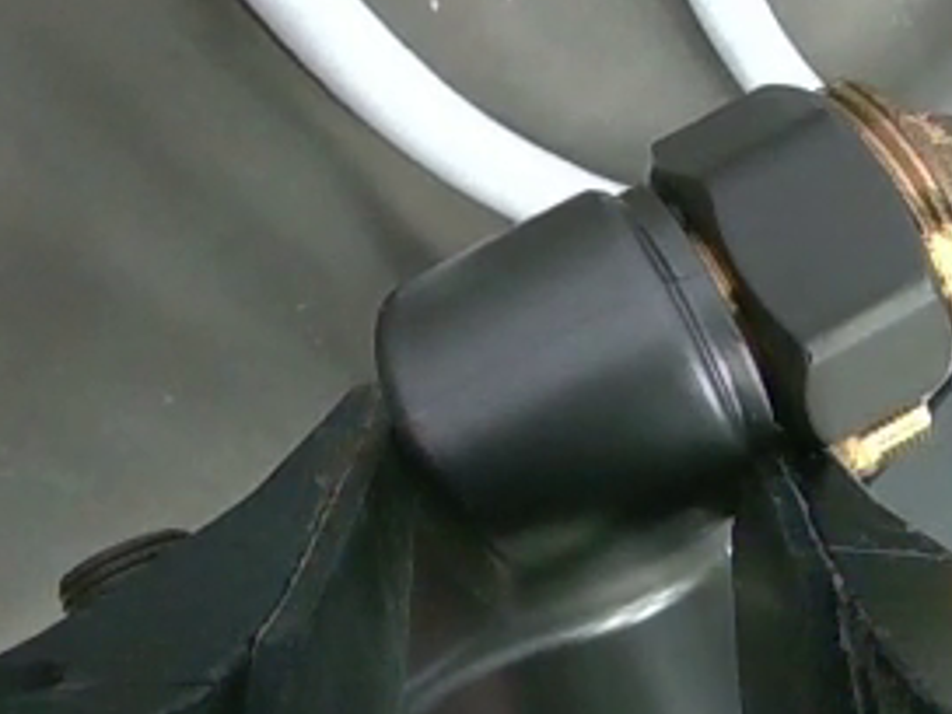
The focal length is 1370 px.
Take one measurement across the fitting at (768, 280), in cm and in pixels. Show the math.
Actual size ≈ 3.6 cm
Edges: (683, 130), (875, 468)
Apparent size = √((875 - 683)² + (468 - 130)²) = 389 px
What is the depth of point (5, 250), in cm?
20.8
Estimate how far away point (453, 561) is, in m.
0.129
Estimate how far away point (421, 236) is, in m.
0.257
